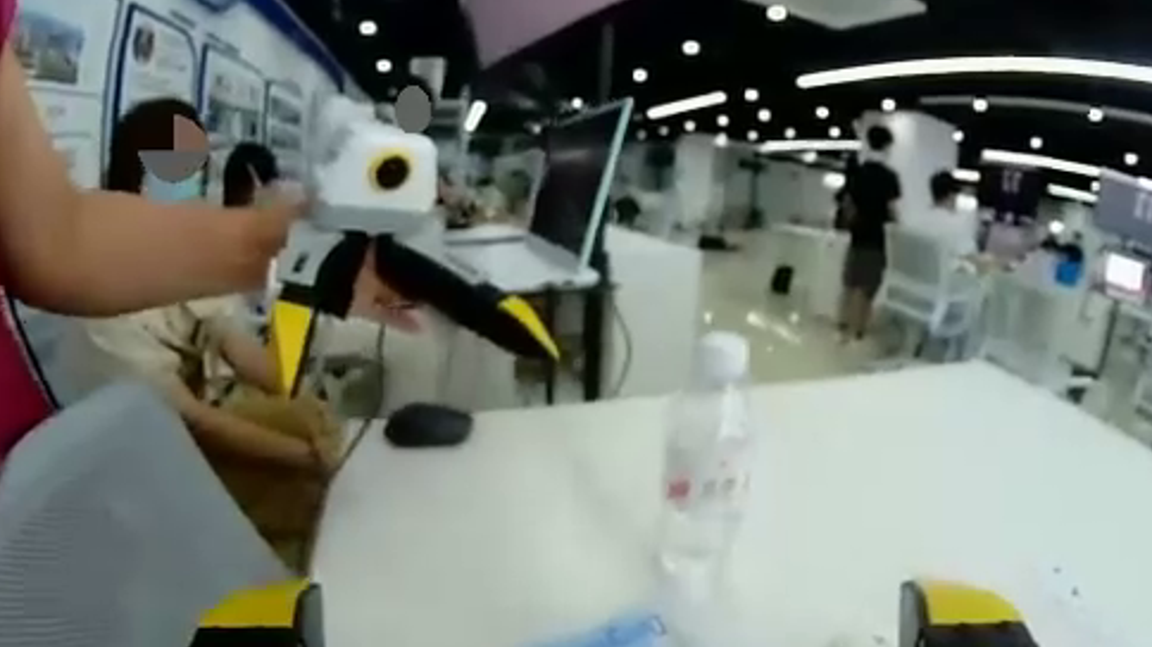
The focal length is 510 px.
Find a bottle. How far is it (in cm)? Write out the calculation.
Pixel: (708, 453)
Edges: (664, 461), (750, 467)
Span in pixels = sqrt((750 - 664)**2 + (467 - 461)**2) = 86 px
Real span ~ 5.7 cm
Depth = focal length * real span / span in pixels = 510 * 5.7 / 86 = 33.8 cm
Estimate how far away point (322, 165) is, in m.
0.248
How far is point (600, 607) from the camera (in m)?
0.320
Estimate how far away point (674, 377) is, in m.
2.225
